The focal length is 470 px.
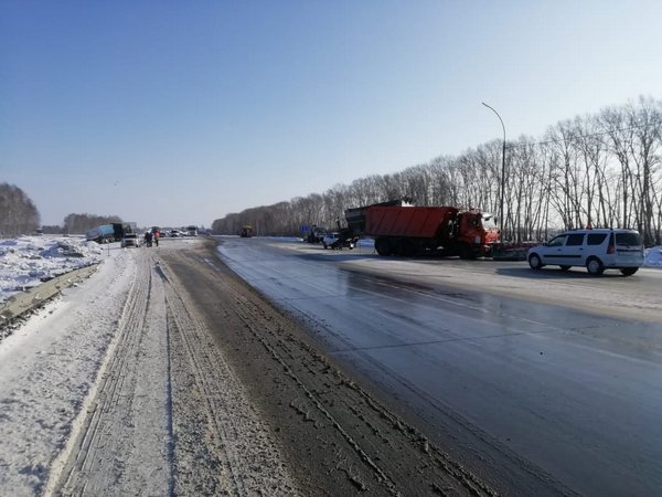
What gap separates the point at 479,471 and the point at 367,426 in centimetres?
115

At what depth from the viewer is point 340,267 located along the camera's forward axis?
23.2 m

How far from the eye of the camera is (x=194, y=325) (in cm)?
918

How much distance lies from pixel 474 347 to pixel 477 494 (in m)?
4.07

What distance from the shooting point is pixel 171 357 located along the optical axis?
6746 mm

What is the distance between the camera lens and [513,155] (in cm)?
7538

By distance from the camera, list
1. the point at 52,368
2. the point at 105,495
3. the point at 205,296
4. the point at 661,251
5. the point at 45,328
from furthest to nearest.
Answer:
the point at 661,251 → the point at 205,296 → the point at 45,328 → the point at 52,368 → the point at 105,495

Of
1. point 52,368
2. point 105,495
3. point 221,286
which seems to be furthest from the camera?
point 221,286

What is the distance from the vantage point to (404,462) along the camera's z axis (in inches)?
145

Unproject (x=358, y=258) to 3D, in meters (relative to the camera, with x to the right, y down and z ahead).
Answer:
(1.75, 0.68, 30.12)

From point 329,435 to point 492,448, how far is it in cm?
140

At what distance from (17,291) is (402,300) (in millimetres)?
10636

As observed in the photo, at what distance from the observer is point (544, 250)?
21.3 metres

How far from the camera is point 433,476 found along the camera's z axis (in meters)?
3.46

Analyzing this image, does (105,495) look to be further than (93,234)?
No

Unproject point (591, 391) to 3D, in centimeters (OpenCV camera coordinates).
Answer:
(287, 157, 511)

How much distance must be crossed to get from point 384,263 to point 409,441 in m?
22.3

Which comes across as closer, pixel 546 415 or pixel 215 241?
pixel 546 415

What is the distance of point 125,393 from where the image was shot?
5203 millimetres

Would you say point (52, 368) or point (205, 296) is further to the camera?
point (205, 296)

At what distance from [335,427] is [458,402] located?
1.42 meters

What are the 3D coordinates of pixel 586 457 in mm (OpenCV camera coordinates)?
(2018, 1652, 3680)

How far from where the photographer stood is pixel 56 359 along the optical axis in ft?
21.3
